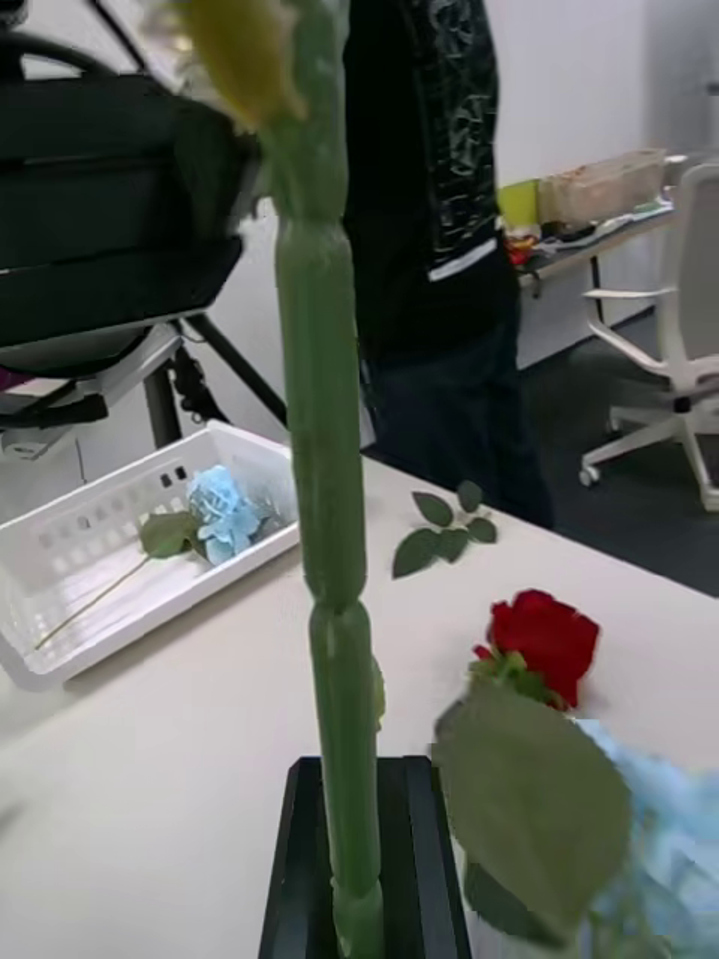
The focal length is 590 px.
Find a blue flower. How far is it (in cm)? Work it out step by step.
Pixel: (228, 520)
Edges: (200, 523), (247, 499)
Apparent size = √((247 − 200)² + (523 − 499)²) = 53 px
Real size ≈ 6.7 cm
Depth = focal length × real size / apparent size = 590 × 6.7 / 53 = 74.6 cm
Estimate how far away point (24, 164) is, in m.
0.148
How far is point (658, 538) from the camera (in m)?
1.706
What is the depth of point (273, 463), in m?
0.727
